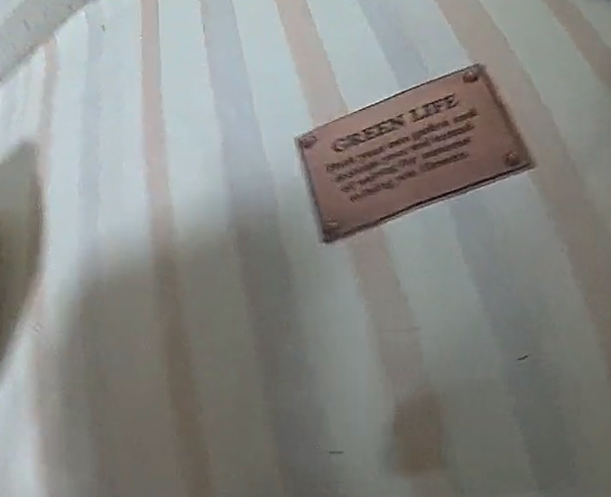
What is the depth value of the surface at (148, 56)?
It's roughly 285 millimeters from the lens.
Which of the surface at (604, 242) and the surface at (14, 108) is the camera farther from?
The surface at (14, 108) is deeper.
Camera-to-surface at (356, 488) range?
Its depth is about 154 millimeters.
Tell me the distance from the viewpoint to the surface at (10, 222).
I'd estimate 291 millimeters.
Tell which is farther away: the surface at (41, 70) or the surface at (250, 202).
I think the surface at (41, 70).
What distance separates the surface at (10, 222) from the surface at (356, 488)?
Roughly 248 millimeters.
